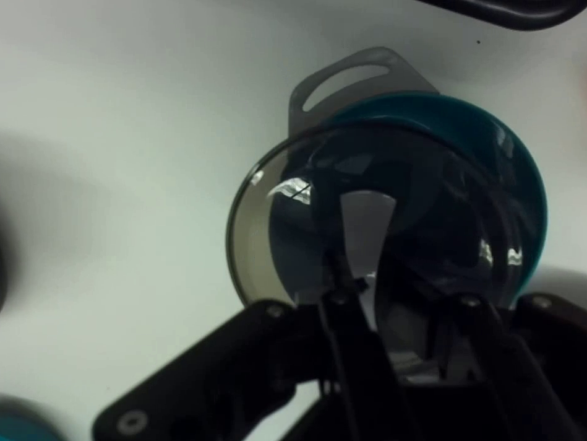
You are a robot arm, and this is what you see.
Question: What's the distance from my viewpoint to the surface at x=167, y=410?
Answer: 86 mm.

Question: Which sits in front relative to the camera, the surface at x=378, y=113 or the surface at x=361, y=50?
Answer: The surface at x=378, y=113.

Question: If you measured straight from the surface at x=574, y=36 to the surface at x=167, y=410 with a ruler, what would you get?
Answer: 266 mm.

Question: From where the camera is, is the surface at x=372, y=181 the more distant one compared to the surface at x=34, y=336? Return a boolean.
Answer: False

Question: What depth does the camera see the surface at x=574, y=36 at?
Answer: 242 mm.

Question: I'm checking: the surface at x=519, y=132 further than 200 mm from the camera? Return a boolean.
Answer: True

